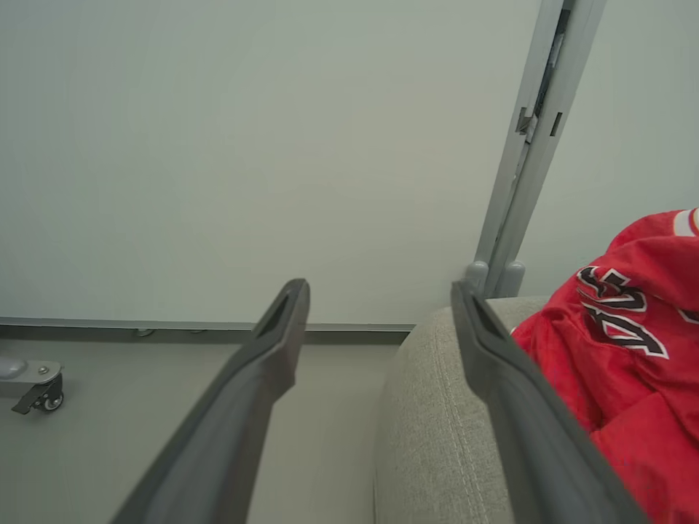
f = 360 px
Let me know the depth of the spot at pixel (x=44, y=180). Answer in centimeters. 55.3
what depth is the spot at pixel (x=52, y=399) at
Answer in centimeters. 61.2
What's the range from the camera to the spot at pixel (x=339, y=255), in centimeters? 63.7
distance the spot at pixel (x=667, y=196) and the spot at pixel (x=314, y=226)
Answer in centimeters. 61.6
